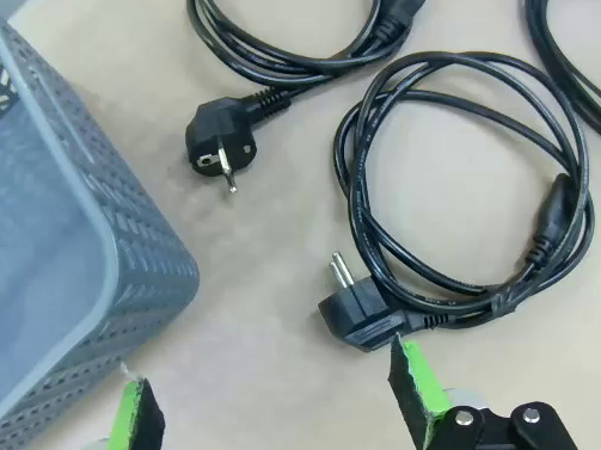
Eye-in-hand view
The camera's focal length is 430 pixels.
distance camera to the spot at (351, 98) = 254 millimetres
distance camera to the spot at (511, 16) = 260 millimetres
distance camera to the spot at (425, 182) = 245 millimetres
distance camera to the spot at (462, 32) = 259 millimetres
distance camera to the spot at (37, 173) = 255 millimetres
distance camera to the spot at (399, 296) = 219 millimetres
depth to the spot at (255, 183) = 249 millimetres
